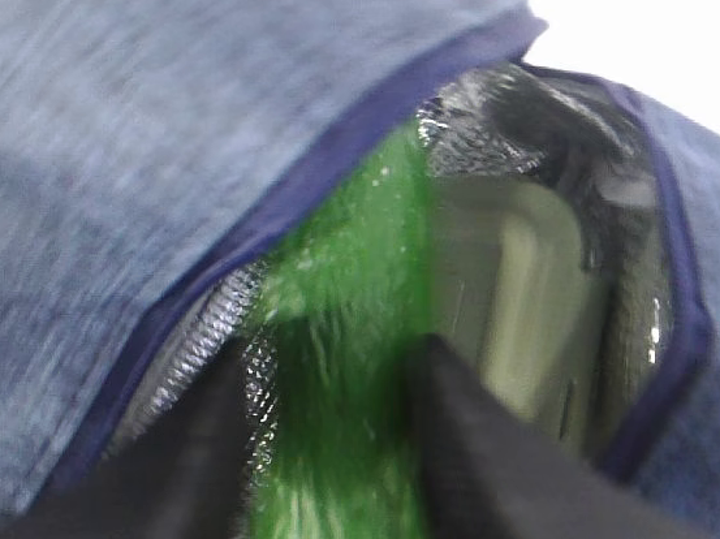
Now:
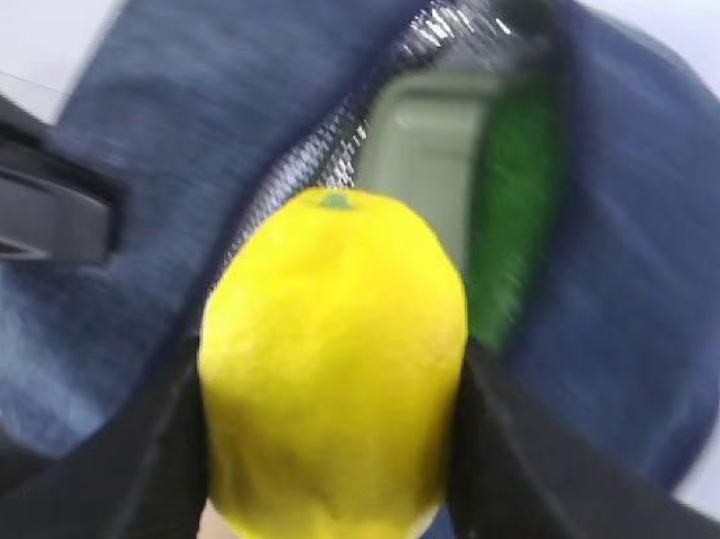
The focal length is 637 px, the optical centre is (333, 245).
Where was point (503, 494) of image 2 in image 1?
on the gripper
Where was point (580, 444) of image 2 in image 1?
on the gripper
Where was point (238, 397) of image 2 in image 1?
moved
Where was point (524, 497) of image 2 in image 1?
on the gripper
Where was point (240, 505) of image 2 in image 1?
moved
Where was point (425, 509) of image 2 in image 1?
out of view
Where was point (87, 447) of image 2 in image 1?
on the gripper
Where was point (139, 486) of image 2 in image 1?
on the gripper
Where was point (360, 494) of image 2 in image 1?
out of view
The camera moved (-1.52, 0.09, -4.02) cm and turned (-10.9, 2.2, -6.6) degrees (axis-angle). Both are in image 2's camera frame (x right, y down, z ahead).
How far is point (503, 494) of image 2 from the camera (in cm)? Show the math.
Same point in image 1: it moves with the camera, so can't triangulate
Depth by eye ~ 8.2 cm
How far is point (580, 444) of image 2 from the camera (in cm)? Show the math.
Same point in image 1: it moves with the camera, so can't triangulate
Depth by eye ~ 8.2 cm
